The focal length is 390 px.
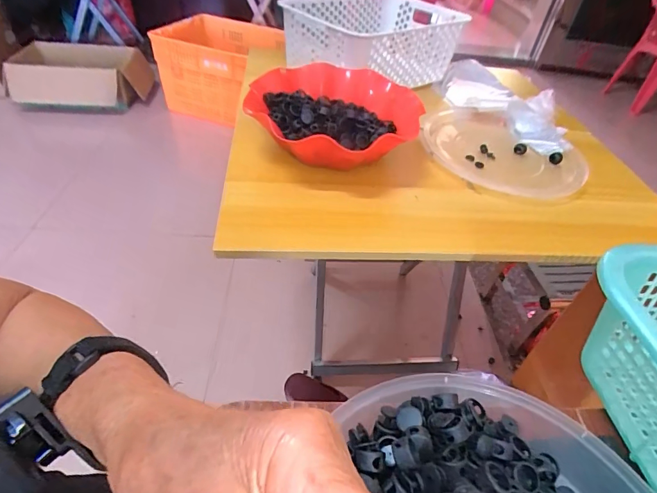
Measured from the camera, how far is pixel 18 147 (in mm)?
1563

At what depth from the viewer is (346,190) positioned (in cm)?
48.6

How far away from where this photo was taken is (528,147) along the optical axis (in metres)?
0.60

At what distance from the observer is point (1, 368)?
22.9cm

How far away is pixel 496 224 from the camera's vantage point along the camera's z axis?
469mm

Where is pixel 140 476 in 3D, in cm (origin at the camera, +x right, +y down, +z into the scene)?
(-6.3, 7.7, 13.2)

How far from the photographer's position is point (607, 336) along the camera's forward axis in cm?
29.3

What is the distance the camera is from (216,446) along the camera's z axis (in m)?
0.13

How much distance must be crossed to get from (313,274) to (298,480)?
1001mm

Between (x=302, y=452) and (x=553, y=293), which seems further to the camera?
(x=553, y=293)

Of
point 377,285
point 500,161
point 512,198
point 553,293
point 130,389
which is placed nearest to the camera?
point 130,389

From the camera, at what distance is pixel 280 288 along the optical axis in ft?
4.01

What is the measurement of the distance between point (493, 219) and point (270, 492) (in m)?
0.43

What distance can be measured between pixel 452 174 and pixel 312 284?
686mm

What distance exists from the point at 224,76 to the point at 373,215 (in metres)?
1.20

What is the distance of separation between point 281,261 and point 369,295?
0.910 ft

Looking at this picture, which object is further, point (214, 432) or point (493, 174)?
point (493, 174)

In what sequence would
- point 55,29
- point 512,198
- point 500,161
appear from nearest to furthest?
point 512,198 → point 500,161 → point 55,29

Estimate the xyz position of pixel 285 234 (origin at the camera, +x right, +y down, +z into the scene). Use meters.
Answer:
(-0.045, -0.012, 0.410)

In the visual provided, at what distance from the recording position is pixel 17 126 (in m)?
1.55

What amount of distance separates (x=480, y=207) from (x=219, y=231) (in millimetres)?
318

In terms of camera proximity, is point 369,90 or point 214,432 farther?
point 369,90

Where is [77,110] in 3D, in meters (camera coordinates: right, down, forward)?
(-1.001, -0.545, 1.565)
